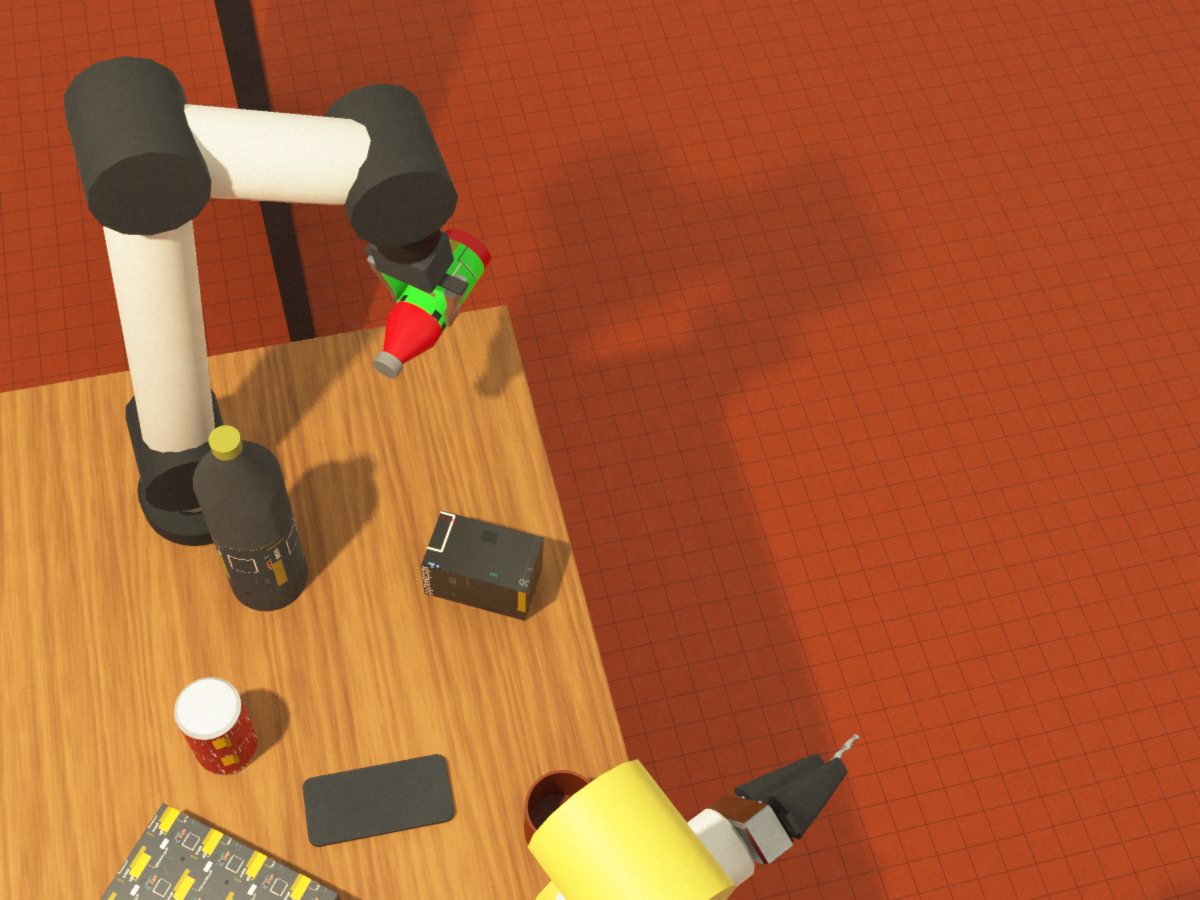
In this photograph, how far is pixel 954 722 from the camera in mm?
2596

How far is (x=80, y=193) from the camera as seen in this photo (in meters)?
3.070

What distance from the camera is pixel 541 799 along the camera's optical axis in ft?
5.220

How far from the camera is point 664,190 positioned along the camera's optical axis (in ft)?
10.352

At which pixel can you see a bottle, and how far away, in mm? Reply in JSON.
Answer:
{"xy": [251, 521], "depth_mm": 1503}

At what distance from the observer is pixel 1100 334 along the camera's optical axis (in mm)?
3028

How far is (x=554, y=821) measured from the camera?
987 mm

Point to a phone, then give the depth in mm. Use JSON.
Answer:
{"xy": [377, 800], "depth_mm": 1579}

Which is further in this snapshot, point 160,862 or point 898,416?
point 898,416

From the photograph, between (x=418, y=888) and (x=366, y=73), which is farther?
(x=366, y=73)

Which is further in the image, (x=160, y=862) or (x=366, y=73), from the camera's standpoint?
(x=366, y=73)

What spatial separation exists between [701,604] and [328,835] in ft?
4.013

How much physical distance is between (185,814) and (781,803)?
0.661 metres

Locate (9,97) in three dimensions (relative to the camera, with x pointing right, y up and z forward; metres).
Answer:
(-1.260, 0.752, 3.188)

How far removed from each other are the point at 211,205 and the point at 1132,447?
6.253ft

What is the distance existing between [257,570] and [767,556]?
4.352 feet

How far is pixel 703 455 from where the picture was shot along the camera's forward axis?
2837 millimetres

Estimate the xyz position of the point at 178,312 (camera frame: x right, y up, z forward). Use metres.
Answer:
(-0.394, 0.129, 1.398)

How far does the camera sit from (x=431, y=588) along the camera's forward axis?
5.545 ft
